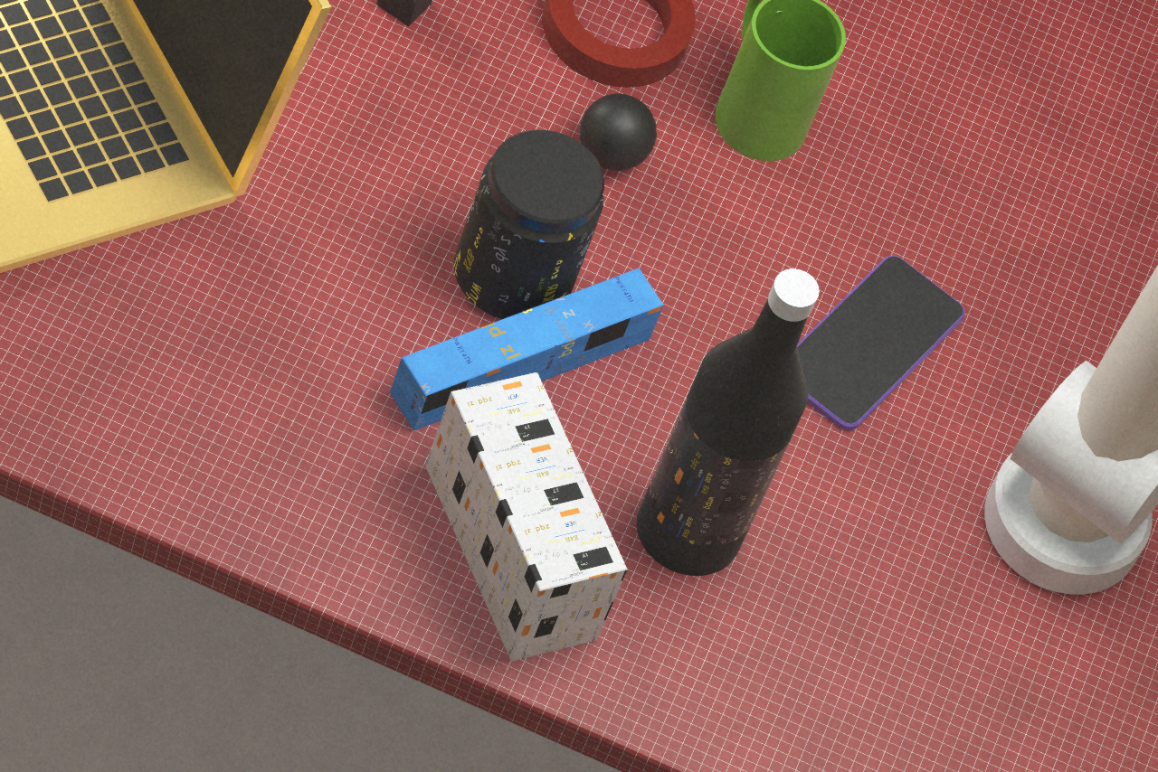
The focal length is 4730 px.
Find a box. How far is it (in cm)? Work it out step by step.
Pixel: (529, 344)
Endpoints: (393, 399), (658, 297)
Span in the image = √((658 − 393)² + (399 − 297)²) = 284 px
Real span ≈ 20.6 cm
Distance from the camera = focal length × real span ÷ span in the image = 4730 × 20.6 ÷ 284 = 343.1 cm
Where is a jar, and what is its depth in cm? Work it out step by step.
Pixel: (529, 222)
Endpoints: (499, 317), (561, 134)
Span in the image = √((561 − 499)² + (317 − 134)²) = 193 px
Real span ≈ 14.3 cm
Distance from the camera = focal length × real span ÷ span in the image = 4730 × 14.3 ÷ 193 = 350.5 cm
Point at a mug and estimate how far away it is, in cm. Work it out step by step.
Pixel: (779, 76)
Endpoints: (733, 64), (825, 91)
Span in the image = √((825 − 733)² + (91 − 64)²) = 96 px
Real span ≈ 7.0 cm
Distance from the camera = focal length × real span ÷ span in the image = 4730 × 7.0 ÷ 96 = 344.9 cm
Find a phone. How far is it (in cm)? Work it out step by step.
Pixel: (875, 341)
Endpoints: (835, 305), (906, 376)
Span in the image = √((906 − 835)² + (376 − 305)²) = 100 px
Real span ≈ 7.5 cm
Distance from the camera = focal length × real span ÷ span in the image = 4730 × 7.5 ÷ 100 = 354.8 cm
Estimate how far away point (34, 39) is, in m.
3.42
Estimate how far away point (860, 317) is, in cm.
344.4
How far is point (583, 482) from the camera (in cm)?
320.5
